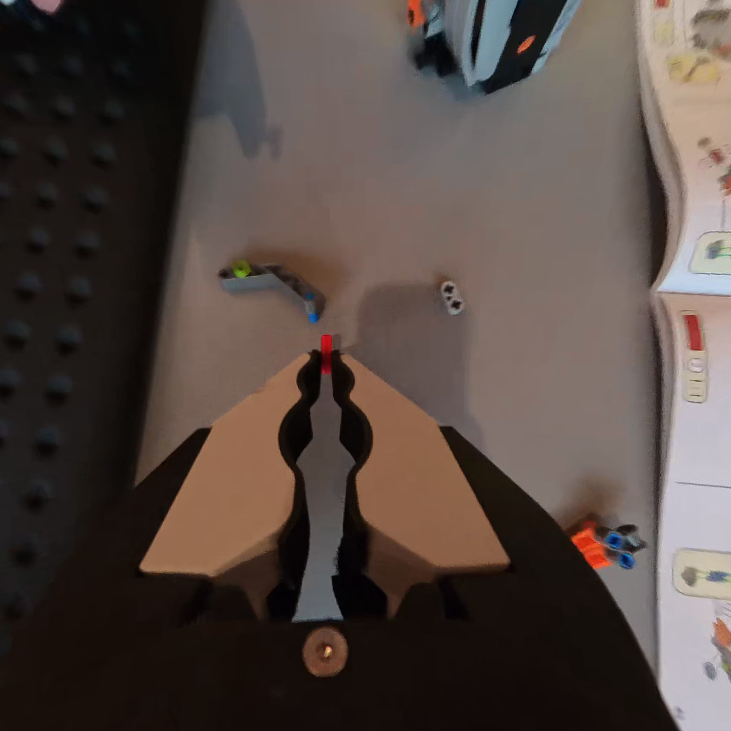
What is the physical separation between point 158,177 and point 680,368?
0.245 meters

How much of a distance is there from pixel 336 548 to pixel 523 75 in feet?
0.800

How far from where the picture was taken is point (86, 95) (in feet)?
0.566

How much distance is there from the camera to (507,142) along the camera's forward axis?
7.90 inches

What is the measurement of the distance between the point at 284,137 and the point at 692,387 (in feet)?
0.715

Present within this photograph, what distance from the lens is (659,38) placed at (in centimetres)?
21.0

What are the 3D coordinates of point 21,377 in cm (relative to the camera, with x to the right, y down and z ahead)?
(-14.6, 0.5, 14.8)

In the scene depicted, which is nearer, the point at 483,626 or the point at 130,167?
the point at 483,626

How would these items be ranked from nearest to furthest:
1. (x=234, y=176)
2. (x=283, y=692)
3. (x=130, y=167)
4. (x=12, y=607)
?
(x=283, y=692) < (x=12, y=607) < (x=130, y=167) < (x=234, y=176)

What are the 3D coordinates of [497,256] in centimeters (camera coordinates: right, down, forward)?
(6.1, -5.1, 19.0)

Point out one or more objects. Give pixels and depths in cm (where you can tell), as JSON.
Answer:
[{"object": "small red pin", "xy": [326, 344]}, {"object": "open instruction booklet", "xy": [719, 353], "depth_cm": 17.4}, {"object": "light blue model car", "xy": [506, 9], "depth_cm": 16.4}, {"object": "small grey connector", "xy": [450, 299], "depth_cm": 18.0}]

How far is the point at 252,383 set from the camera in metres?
0.173

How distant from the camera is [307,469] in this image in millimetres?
167

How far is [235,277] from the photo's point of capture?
0.172m

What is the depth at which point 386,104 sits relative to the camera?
0.662ft

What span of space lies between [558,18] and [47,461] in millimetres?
286

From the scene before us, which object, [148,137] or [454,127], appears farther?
[454,127]

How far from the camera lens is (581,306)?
0.187 meters
